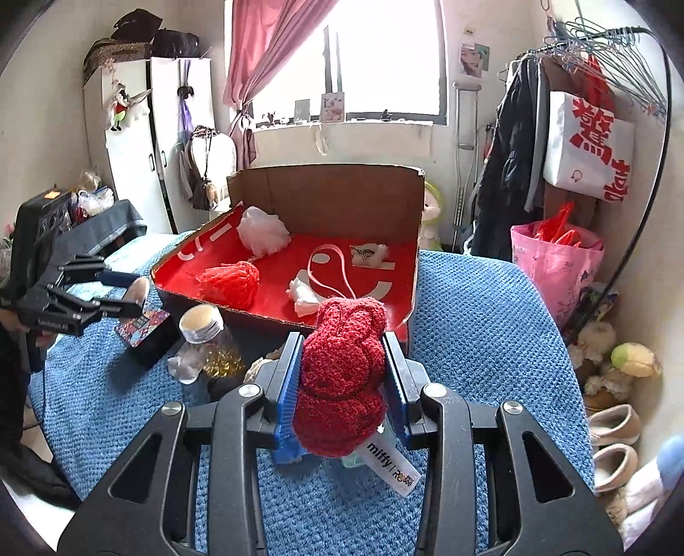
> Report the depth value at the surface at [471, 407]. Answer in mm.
68
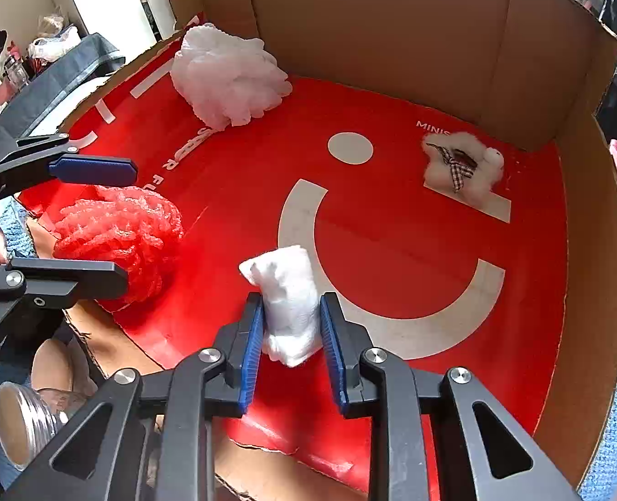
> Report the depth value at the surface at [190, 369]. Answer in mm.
72
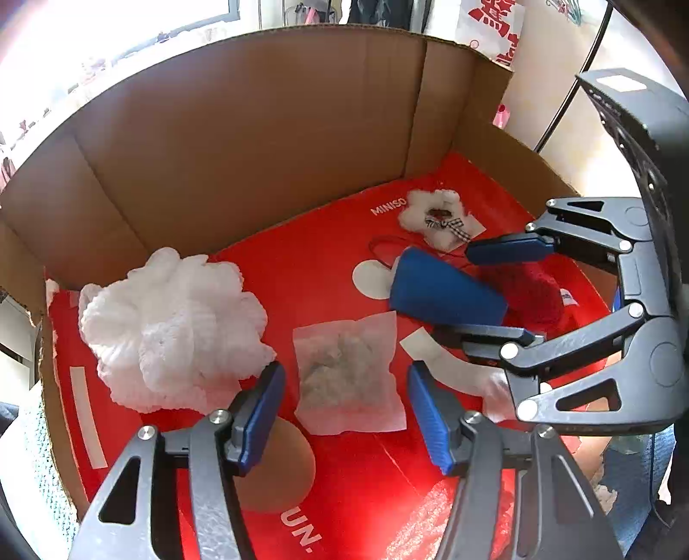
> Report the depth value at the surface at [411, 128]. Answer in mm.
174
